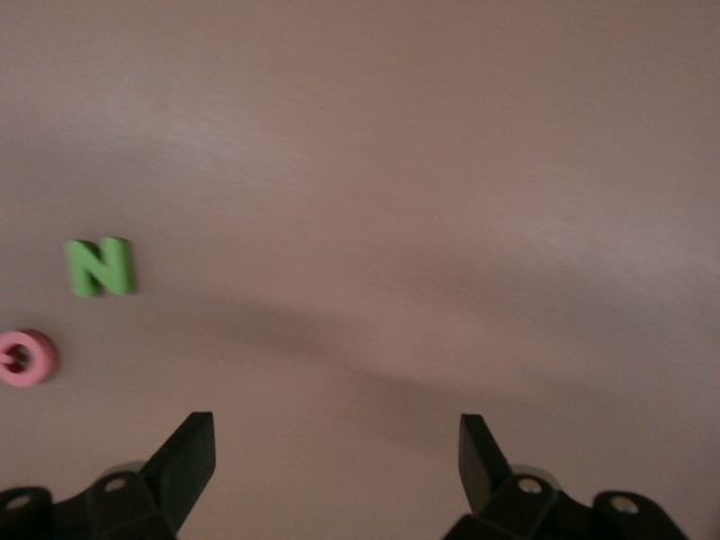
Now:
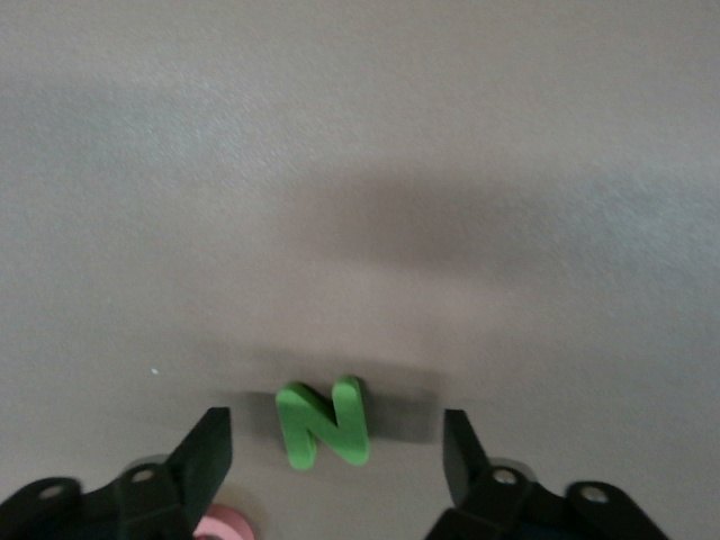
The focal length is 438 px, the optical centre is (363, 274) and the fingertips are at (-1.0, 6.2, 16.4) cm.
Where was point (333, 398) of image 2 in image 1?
[104, 246]
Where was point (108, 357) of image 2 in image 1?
out of view
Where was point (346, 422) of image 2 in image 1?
[112, 262]
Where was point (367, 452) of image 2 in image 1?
[127, 285]
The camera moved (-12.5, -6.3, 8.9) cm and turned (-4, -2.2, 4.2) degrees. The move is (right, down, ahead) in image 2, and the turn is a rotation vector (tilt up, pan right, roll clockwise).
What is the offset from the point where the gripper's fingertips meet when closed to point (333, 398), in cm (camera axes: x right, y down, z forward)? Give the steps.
Match in image 1: (104, 246)
Lens distortion: small
Without the rotation = (104, 246) rotated by (4, 2.2, -4.2) degrees = (122, 234)
Shift in x = 122 − 333 = -211 px
Pixels from centre = 122 − 363 = -241 px
Depth = (focal length × move right − pixels from centre × move ahead) ÷ shift = (438 × (-12.5) − (-241) × 8.9) ÷ (-211) = (-5475 − (-2144.9)) ÷ (-211) = -3330.1 ÷ (-211) = 15.8 cm
Right of the camera = (x − centre x) × depth ÷ focal length = (333 − 363) × 15.8 ÷ 438 = -1.1 cm
Down from the camera = (y − centre y) × depth ÷ focal length = (398 − 274) × 15.8 ÷ 438 = 4.5 cm
From the fingertips = (right, down, depth) − fingertips = (-1.1, 4.5, 15.8) − (-1.0, 6.2, 16.4) = (-0.1, -1.7, -0.6) cm
Is that point where the fingertips would close? maybe
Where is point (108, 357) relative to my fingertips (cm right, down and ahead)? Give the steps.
Match in image 1: out of view, so can't triangulate
Depth by eye ≈ 16.3 cm
Right of the camera = (x − centre x) × depth ÷ focal length = (108 − 363) × 16.3 ÷ 438 = -9.5 cm
Down from the camera = (y − centre y) × depth ÷ focal length = (357 − 274) × 16.3 ÷ 438 = 3.1 cm
From the fingertips = (right, down, depth) − fingertips = (-9.5, 3.1, 16.3) − (-1.0, 6.2, 16.4) = (-8.5, -3.1, -0.1) cm
Is that point where the fingertips would close? no
